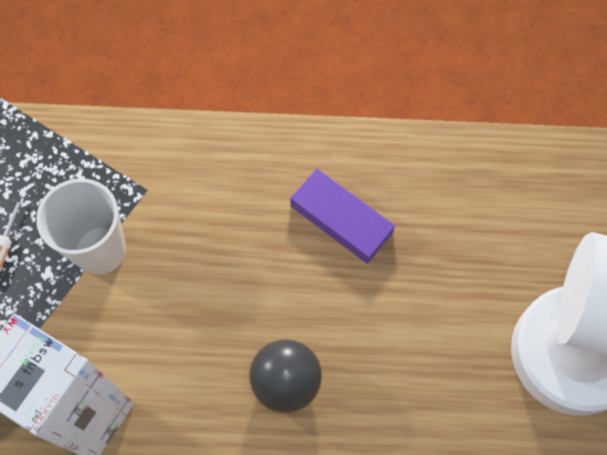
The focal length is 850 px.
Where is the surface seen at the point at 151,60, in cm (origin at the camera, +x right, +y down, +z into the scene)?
(-35.7, -39.3, 199.2)

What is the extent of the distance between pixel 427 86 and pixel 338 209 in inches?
46.85

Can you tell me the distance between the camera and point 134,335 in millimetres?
823

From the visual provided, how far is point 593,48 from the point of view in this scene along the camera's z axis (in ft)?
6.579

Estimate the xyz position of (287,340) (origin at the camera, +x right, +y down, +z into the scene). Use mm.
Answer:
(-14, 103, 770)

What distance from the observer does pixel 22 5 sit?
80.60 inches

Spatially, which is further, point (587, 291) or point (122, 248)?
point (122, 248)

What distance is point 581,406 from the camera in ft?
2.511

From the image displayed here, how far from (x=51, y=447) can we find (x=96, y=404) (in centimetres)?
12.5

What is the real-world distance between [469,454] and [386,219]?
23.6 centimetres

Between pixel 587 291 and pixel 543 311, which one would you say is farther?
pixel 543 311

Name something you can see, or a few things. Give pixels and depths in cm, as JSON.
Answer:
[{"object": "cup", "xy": [82, 225], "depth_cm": 84.3}, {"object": "block", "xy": [341, 215], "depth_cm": 84.4}]

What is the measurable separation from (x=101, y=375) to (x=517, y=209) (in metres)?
0.450

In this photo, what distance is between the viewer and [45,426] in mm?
613

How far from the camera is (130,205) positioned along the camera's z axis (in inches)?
34.34

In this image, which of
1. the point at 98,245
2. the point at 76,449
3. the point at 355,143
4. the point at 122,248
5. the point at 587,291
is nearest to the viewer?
the point at 587,291

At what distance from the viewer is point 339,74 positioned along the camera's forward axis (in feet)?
6.494

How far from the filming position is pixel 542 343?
785mm
